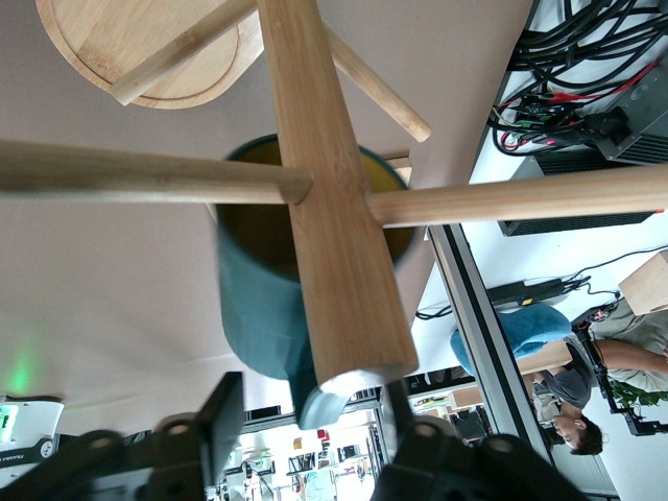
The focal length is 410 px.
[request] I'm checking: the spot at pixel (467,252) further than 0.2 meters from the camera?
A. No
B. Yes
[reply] B
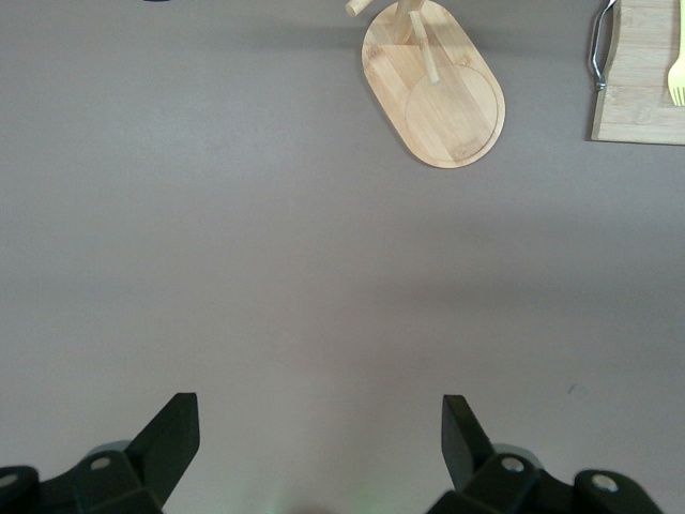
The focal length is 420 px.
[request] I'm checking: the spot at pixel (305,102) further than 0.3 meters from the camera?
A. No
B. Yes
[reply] B
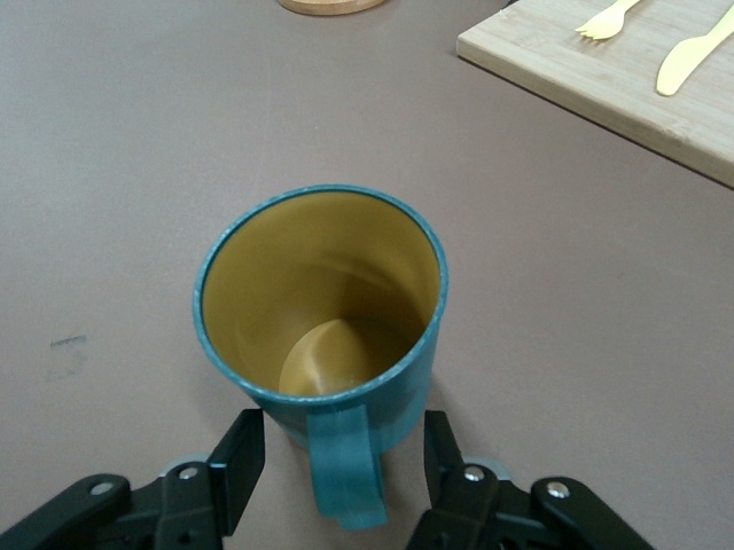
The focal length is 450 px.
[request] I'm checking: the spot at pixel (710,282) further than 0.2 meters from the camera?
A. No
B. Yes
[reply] B
